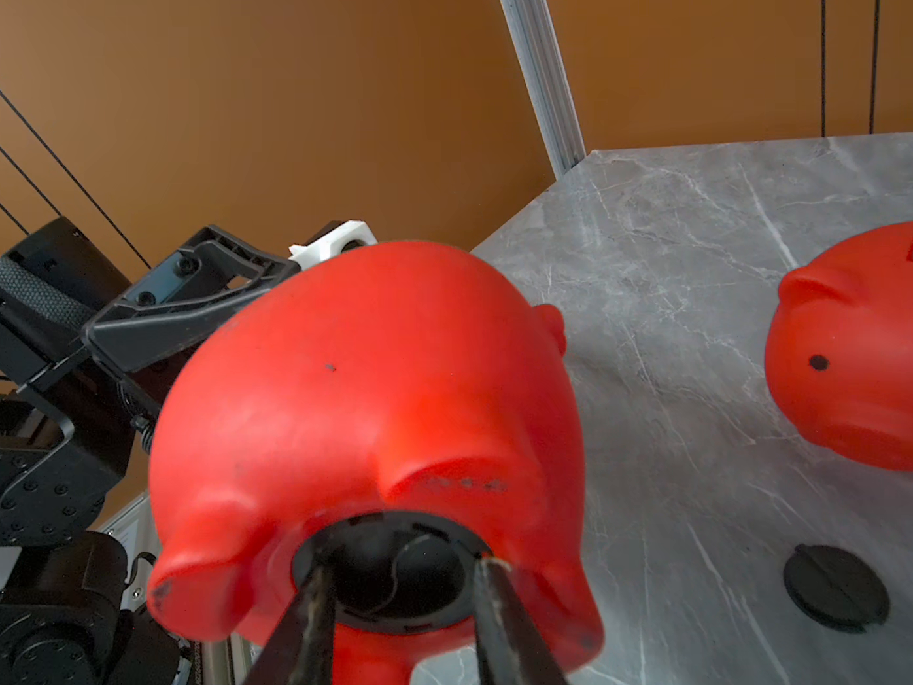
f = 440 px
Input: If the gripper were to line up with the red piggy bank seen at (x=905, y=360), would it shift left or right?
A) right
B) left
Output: A
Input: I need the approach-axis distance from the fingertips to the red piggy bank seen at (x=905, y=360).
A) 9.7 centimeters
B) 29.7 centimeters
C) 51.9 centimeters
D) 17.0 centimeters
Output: A
